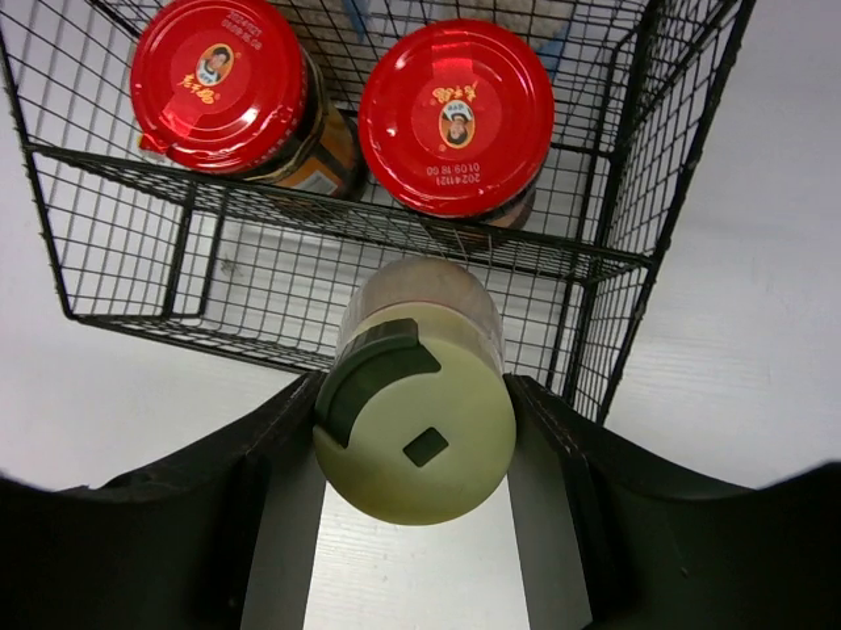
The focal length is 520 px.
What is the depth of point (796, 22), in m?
0.312
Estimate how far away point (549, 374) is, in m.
0.329
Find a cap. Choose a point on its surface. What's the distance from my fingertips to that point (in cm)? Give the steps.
Where the fingertips would meet: at (416, 385), depth ≈ 14.9 cm
Cap: at (456, 112), depth ≈ 17.1 cm
Ahead = object depth - fingertip depth = 17.1 - 14.9 = 2.2 cm
Right of the fingertips ≈ 1.3 cm
Down from the fingertips ≈ -8.7 cm
Distance = sqrt(ahead^2 + right^2 + down^2) = sqrt(2.2^2 + 1.3^2 + (-8.7)^2) = 9.1 cm
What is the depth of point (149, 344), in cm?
37.1
